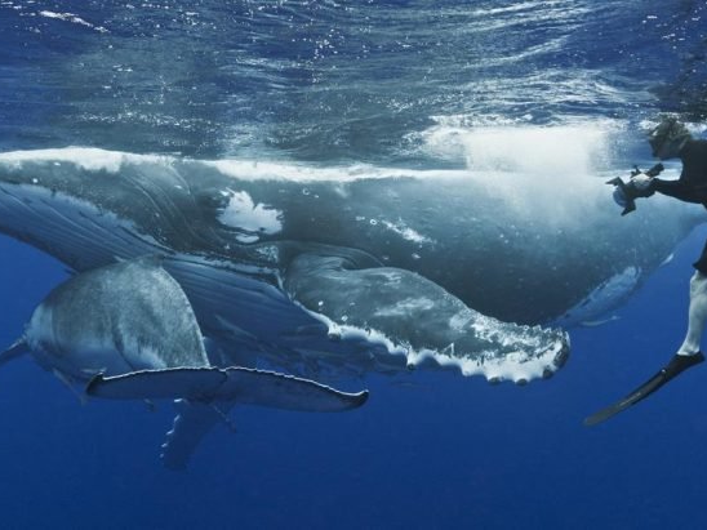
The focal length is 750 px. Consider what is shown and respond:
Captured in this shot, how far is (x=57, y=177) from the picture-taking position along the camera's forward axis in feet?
23.1

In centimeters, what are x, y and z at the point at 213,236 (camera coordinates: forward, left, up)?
(742, 139, 28)

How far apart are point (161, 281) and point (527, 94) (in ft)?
23.8

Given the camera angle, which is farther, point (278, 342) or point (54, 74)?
point (54, 74)

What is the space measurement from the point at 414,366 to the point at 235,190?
3.30 m

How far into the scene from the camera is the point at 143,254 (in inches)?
291

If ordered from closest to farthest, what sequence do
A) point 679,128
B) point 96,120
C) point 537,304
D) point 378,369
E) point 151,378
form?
1. point 151,378
2. point 679,128
3. point 378,369
4. point 537,304
5. point 96,120

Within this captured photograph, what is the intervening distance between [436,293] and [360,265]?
175cm

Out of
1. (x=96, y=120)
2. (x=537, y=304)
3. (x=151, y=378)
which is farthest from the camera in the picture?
(x=96, y=120)

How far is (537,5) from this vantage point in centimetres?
821

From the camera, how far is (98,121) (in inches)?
539

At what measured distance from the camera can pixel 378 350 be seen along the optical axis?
17.3 ft

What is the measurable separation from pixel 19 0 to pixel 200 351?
4967 mm

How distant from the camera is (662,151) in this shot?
216 inches

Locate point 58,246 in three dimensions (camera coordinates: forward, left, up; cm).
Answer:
(765, 305, 19)

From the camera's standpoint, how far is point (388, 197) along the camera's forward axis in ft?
26.1

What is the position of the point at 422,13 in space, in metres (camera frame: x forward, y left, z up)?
(8.33, -0.75, 2.77)

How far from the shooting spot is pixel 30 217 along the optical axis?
727 cm

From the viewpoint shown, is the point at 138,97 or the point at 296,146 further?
the point at 296,146

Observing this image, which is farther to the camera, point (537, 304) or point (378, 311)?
point (537, 304)

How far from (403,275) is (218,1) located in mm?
3988

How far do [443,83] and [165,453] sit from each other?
6.63m

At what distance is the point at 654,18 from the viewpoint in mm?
8318
